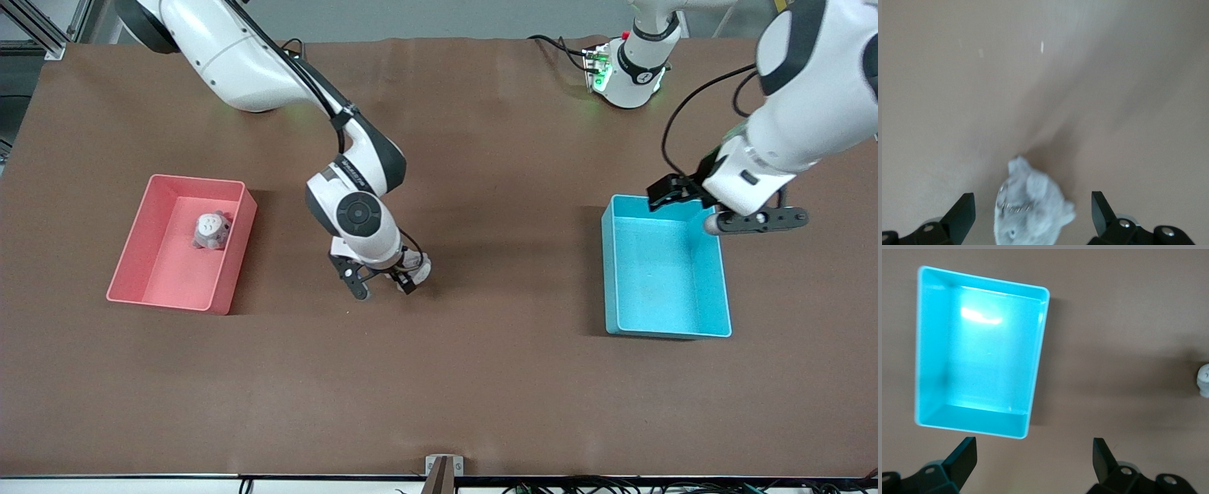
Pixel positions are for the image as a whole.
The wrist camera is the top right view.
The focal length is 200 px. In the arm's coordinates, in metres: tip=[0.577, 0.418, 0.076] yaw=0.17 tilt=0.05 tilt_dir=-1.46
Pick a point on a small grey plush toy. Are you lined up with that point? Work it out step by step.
Small grey plush toy: pixel (1030, 209)
Spot straight below the gripper: (1037, 161)
Offset right in the picture ≈ -0.006 m
Offset up in the picture ≈ -0.036 m
Picture right, in the arm's axes = (cos(yaw), sin(yaw)) = (cos(0.17), sin(0.17)) = (0.986, 0.169)
Picture up, in the arm's axes = (-sin(yaw), cos(yaw)) = (-0.169, 0.986)
Move = offset right × picture right + offset up × picture up = -0.006 × (0.986, 0.169) + (-0.036) × (-0.169, 0.986) = (0.000, -0.037) m
Target = tip + move = (0.577, 0.418) + (0.000, -0.037) = (0.577, 0.381) m
Distance to move = √(0.000² + (-0.037)²) = 0.037 m
Lined up (within 0.02 m)? 0.037 ≥ 0.02, so no
